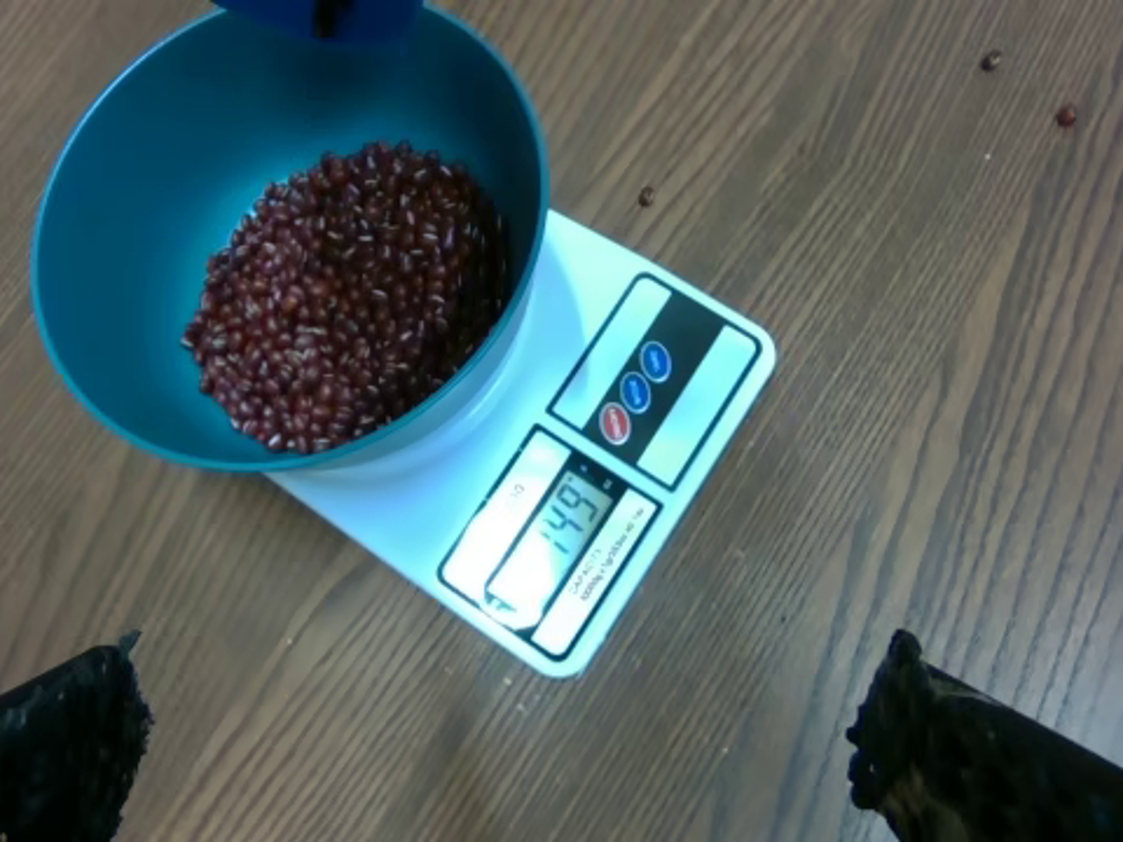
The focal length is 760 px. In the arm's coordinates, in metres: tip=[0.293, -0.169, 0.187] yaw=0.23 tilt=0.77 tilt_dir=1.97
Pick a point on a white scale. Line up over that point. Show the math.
White scale: at (520, 511)
Going straight down, the gripper lands at: (597, 673)
Offset right in the picture ≈ -0.026 m
Offset up in the picture ≈ 0.056 m
Picture right, in the arm's axes = (cos(yaw), sin(yaw)) = (cos(0.23), sin(0.23)) = (0.974, 0.228)
Picture up, in the arm's axes = (-sin(yaw), cos(yaw)) = (-0.228, 0.974)
Move = offset right · picture right + offset up · picture up = -0.026 · (0.974, 0.228) + 0.056 · (-0.228, 0.974) = (-0.038, 0.049) m
Goal = tip + move = (0.293, -0.169) + (-0.038, 0.049) = (0.255, -0.120) m
Length of the move = √((-0.038)² + 0.049²) = 0.062 m
Lined up before moving (within 0.02 m)? 0.062 ≥ 0.02, so no
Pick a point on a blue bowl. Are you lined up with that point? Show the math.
Blue bowl: at (239, 101)
Going straight down, the gripper lands at: (597, 673)
Offset right in the picture ≈ -0.124 m
Offset up in the picture ≈ 0.203 m
Picture right, in the arm's axes = (cos(yaw), sin(yaw)) = (cos(0.23), sin(0.23)) = (0.974, 0.228)
Picture up, in the arm's axes = (-sin(yaw), cos(yaw)) = (-0.228, 0.974)
Move = offset right · picture right + offset up · picture up = -0.124 · (0.974, 0.228) + 0.203 · (-0.228, 0.974) = (-0.167, 0.169) m
Goal = tip + move = (0.293, -0.169) + (-0.167, 0.169) = (0.126, 0.000) m
Length of the move = √((-0.167)² + 0.169²) = 0.238 m
Lined up (within 0.02 m)? 0.238 ≥ 0.02, so no
